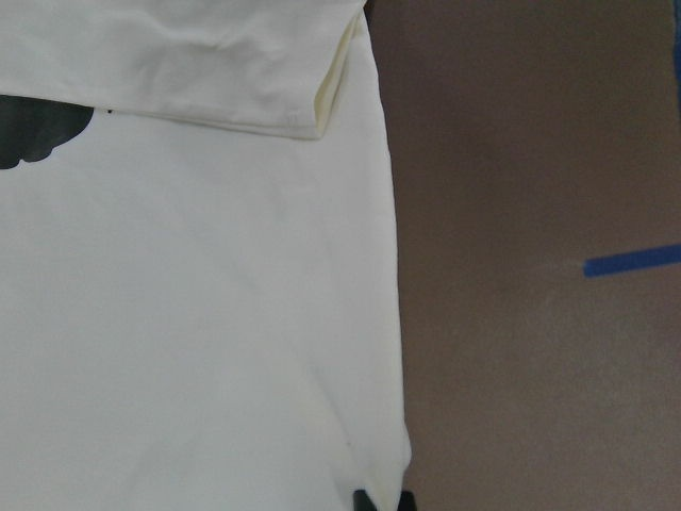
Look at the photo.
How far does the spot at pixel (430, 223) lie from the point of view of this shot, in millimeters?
272 mm.
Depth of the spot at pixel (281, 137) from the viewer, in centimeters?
27.5 cm.
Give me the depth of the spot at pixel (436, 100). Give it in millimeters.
259 mm.
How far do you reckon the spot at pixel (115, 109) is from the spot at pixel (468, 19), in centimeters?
20.6 cm.
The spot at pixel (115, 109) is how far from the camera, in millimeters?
293 mm.
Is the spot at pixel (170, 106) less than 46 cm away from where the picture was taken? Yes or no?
Yes.
